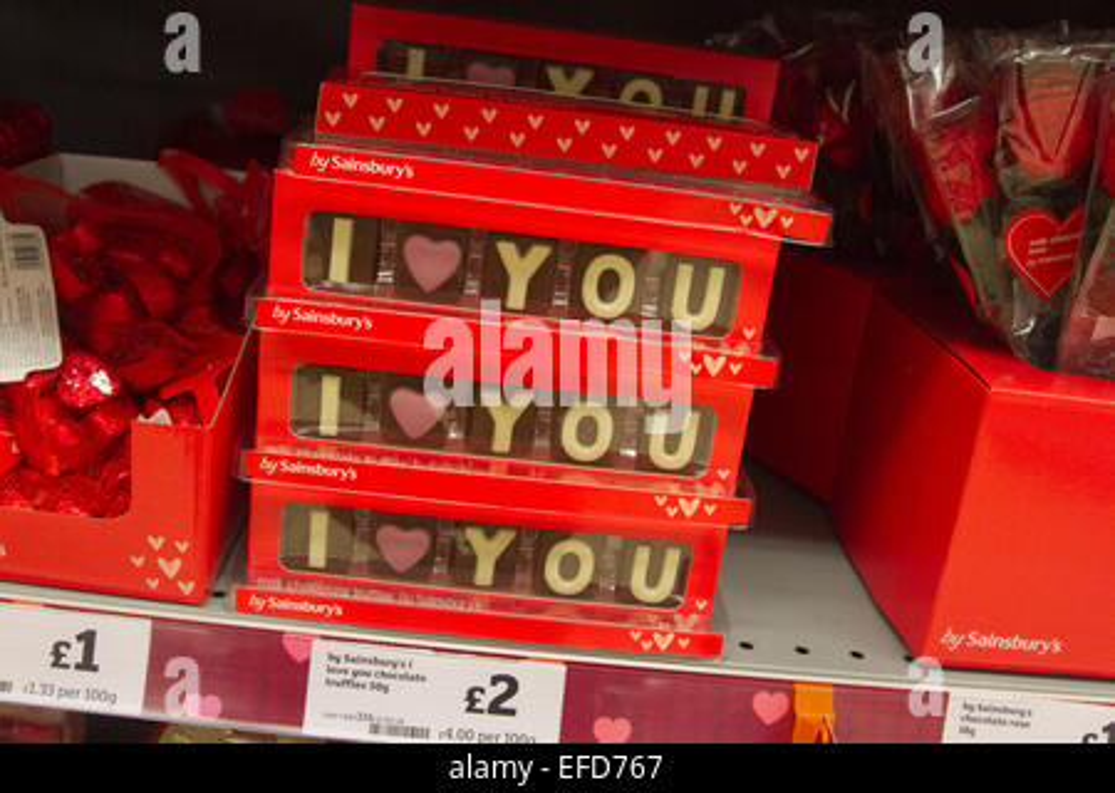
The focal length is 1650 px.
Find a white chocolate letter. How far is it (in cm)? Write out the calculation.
Location: (521, 268)
Endpoints: (511, 308), (531, 246)
Apparent span = sqrt((531 - 511)^2 + (308 - 246)^2) = 65 px
Actual span ≈ 2.0 cm
Depth = focal length * actual span / apparent span = 1650 * 2.0 / 65 = 50.8 cm
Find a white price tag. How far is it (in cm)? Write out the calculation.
Location: (429, 697)
Endpoints: (308, 690), (561, 705)
Apparent span = sqrt((561 - 308)^2 + (705 - 690)^2) = 253 px
Actual span ≈ 7.9 cm
Depth = focal length * actual span / apparent span = 1650 * 7.9 / 253 = 51.5 cm
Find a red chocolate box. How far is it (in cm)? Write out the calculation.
Location: (531, 239)
Endpoints: (273, 224), (823, 239)
Apparent span = sqrt((823 - 273)^2 + (239 - 224)^2) = 550 px
Actual span ≈ 16.9 cm
Depth = focal length * actual span / apparent span = 1650 * 16.9 / 550 = 50.7 cm
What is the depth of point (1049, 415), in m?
0.503
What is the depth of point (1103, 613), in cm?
52.7
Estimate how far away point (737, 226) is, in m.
0.500
